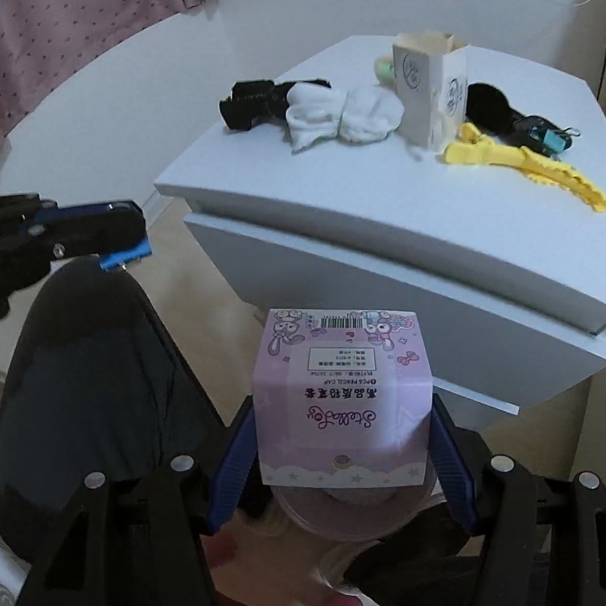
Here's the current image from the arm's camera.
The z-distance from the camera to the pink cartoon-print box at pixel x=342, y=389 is 11 centimeters.
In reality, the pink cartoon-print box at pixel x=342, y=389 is 6 centimeters wide.
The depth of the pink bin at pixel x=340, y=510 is 44 centimeters.
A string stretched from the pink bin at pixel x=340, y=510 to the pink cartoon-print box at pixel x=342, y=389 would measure 43 centimeters.
